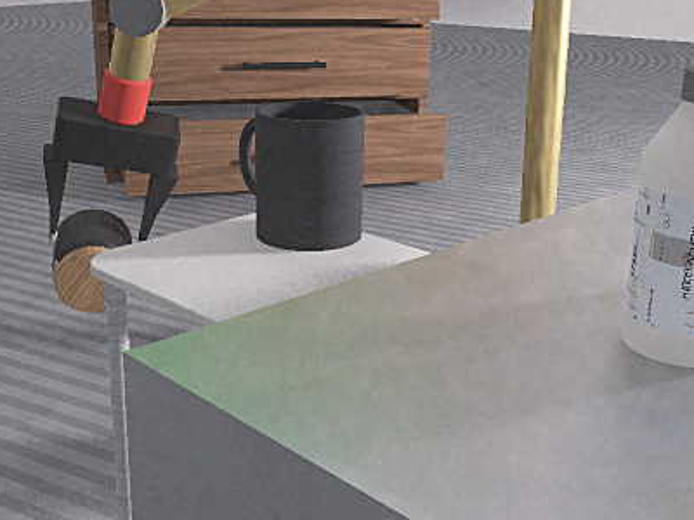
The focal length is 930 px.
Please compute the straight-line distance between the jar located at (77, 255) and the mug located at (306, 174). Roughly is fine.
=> about 401 mm
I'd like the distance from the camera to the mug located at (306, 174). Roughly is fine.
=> about 696 mm
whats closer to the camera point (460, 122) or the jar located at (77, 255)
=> the jar located at (77, 255)
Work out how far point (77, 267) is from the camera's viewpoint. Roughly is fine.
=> about 1006 mm
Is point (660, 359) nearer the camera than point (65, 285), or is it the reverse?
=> point (660, 359)
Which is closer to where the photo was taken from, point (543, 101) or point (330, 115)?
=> point (330, 115)
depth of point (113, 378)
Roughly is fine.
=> about 716 mm
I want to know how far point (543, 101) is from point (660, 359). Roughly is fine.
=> about 622 mm
